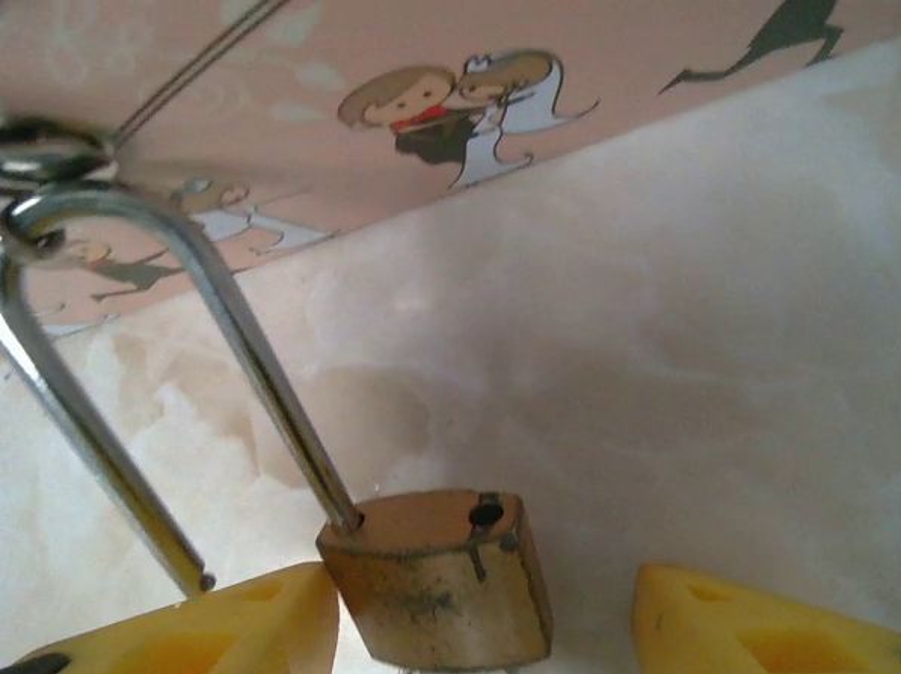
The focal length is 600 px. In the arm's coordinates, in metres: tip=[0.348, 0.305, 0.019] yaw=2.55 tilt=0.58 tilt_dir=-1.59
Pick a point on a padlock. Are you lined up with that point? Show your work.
Padlock: pixel (433, 572)
Spot straight below the gripper: (487, 592)
Error right in the picture ≈ -0.003 m
Error up in the picture ≈ 0.006 m
Picture right, in the arm's axes = (cos(yaw), sin(yaw)) = (cos(2.55), sin(2.55)) = (-0.830, 0.558)
Picture up, in the arm's axes = (-sin(yaw), cos(yaw)) = (-0.558, -0.830)
Move = error right × picture right + error up × picture up = -0.003 × (-0.830, 0.558) + 0.006 × (-0.558, -0.830) = (-0.001, -0.007) m
Goal = tip + move = (0.348, 0.305) + (-0.001, -0.007) = (0.347, 0.298) m
Distance to move = √((-0.001)² + (-0.007)²) = 0.007 m
Lined up (within 0.02 m)? 0.007 < 0.02, so yes
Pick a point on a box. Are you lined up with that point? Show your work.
Box: pixel (353, 112)
Spot straight below the gripper: (487, 592)
Error right in the picture ≈ -0.005 m
Error up in the picture ≈ 0.063 m
Picture right, in the arm's axes = (cos(yaw), sin(yaw)) = (cos(2.55), sin(2.55)) = (-0.830, 0.558)
Picture up, in the arm's axes = (-sin(yaw), cos(yaw)) = (-0.558, -0.830)
Move = error right × picture right + error up × picture up = -0.005 × (-0.830, 0.558) + 0.063 × (-0.558, -0.830) = (-0.031, -0.055) m
Goal = tip + move = (0.348, 0.305) + (-0.031, -0.055) = (0.317, 0.250) m
Distance to move = √((-0.031)² + (-0.055)²) = 0.063 m
Lined up (within 0.02 m)? 0.063 ≥ 0.02, so no
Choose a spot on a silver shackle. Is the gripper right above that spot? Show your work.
Silver shackle: pixel (35, 217)
Spot straight below the gripper: (487, 592)
Error right in the picture ≈ -0.032 m
Error up in the picture ≈ 0.050 m
Picture right, in the arm's axes = (cos(yaw), sin(yaw)) = (cos(2.55), sin(2.55)) = (-0.830, 0.558)
Picture up, in the arm's axes = (-sin(yaw), cos(yaw)) = (-0.558, -0.830)
Move = error right × picture right + error up × picture up = -0.032 × (-0.830, 0.558) + 0.050 × (-0.558, -0.830) = (-0.001, -0.059) m
Goal = tip + move = (0.348, 0.305) + (-0.001, -0.059) = (0.347, 0.246) m
Distance to move = √((-0.001)² + (-0.059)²) = 0.059 m
Lined up (within 0.02 m)? 0.059 ≥ 0.02, so no
